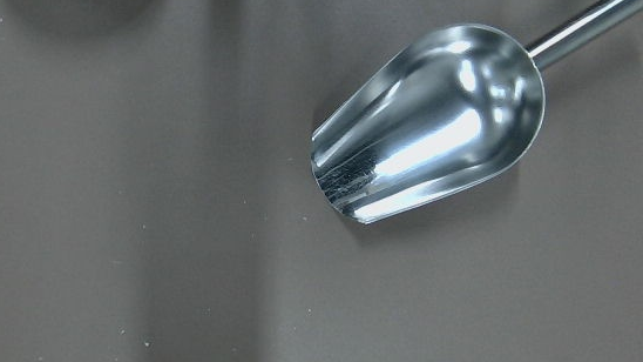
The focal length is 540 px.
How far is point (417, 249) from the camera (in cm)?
37.1
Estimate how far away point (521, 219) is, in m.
0.364
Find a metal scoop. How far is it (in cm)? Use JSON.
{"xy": [451, 112], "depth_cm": 34.2}
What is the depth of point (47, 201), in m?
0.397
